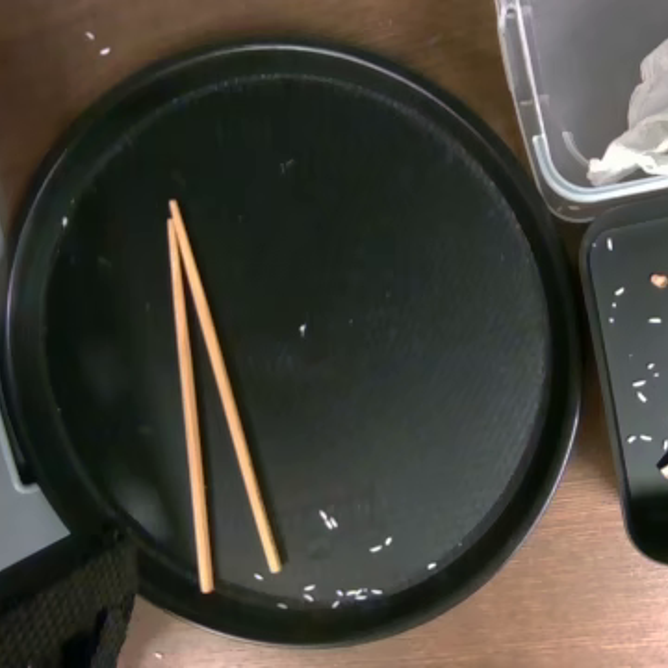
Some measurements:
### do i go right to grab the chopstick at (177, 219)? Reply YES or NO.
NO

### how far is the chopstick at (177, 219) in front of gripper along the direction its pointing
Approximately 0.294 meters.

